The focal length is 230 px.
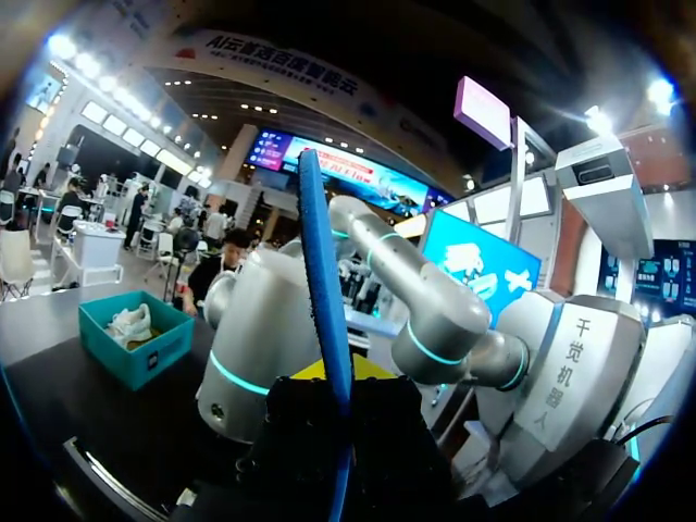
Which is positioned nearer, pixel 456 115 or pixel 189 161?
pixel 456 115

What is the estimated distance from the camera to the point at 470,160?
5.086 meters

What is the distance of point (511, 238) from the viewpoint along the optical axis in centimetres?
161.3

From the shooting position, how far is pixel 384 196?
6.727 meters

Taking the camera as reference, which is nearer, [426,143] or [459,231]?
[459,231]

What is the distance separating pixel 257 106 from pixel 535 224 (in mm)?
7387

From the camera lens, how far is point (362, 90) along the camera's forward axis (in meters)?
4.659

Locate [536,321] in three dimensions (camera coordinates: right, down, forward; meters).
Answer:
(0.413, 0.119, 0.362)

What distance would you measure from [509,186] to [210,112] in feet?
28.363

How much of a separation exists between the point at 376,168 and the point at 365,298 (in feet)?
15.794

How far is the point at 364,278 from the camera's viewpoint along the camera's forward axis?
10.514 ft

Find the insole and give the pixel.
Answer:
(324,283)

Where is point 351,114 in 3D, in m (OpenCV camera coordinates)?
(0.133, -3.709, 4.759)

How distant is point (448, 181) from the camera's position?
17.743 ft

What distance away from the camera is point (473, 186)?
12.609ft

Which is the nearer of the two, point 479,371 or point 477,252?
point 479,371

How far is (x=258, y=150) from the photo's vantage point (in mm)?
6569

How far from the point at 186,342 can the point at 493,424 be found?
38.74 inches
